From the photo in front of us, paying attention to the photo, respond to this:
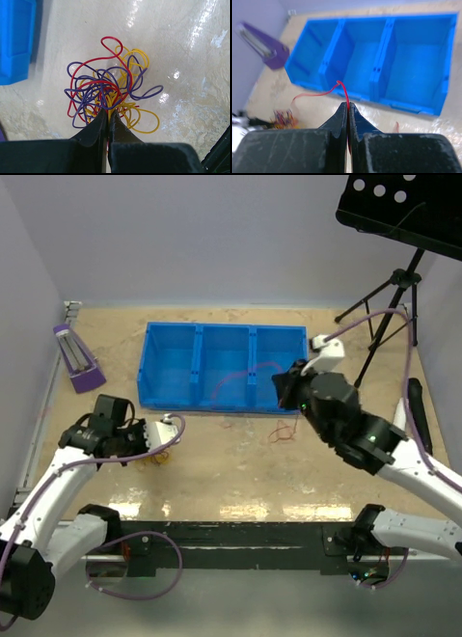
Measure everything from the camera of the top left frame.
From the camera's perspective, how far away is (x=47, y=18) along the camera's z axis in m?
0.205

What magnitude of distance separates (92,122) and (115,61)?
0.121m

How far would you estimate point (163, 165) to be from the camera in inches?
1.17

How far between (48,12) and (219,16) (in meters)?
0.223

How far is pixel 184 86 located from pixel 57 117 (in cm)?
22.3

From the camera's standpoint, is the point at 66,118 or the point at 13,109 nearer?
the point at 66,118

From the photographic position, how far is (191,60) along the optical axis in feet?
0.589

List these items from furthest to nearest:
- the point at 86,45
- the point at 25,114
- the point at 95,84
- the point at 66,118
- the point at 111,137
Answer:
the point at 25,114
the point at 66,118
the point at 86,45
the point at 95,84
the point at 111,137

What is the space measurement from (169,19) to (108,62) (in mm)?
97

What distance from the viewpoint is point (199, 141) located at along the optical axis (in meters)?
0.213

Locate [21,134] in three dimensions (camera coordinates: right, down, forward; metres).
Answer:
(-0.208, 0.102, 0.301)

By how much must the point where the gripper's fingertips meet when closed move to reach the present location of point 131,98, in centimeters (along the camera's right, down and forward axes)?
(2.9, -0.8, 6.8)

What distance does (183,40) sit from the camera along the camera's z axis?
0.573 ft

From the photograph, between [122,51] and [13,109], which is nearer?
[122,51]

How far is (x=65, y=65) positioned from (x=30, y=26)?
68 millimetres

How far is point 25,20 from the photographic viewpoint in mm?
176

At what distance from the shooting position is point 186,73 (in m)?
0.186

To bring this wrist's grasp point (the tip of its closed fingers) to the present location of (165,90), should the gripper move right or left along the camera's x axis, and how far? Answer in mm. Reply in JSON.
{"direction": "right", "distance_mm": 76}

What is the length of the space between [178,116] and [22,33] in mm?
244

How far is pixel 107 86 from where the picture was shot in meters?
0.148

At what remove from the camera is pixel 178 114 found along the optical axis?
207mm

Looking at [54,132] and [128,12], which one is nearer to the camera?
[128,12]

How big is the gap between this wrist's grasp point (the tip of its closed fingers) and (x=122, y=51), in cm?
9.0

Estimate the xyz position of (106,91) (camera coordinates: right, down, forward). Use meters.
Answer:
(-0.012, 0.004, 0.149)

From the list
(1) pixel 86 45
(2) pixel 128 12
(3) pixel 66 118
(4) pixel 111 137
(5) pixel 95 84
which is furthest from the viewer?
(3) pixel 66 118

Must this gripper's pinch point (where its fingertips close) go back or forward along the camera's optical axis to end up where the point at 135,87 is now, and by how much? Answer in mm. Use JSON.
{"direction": "forward", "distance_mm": 60}

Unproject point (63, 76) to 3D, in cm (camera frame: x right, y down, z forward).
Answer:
(-8.9, -1.8, 23.0)
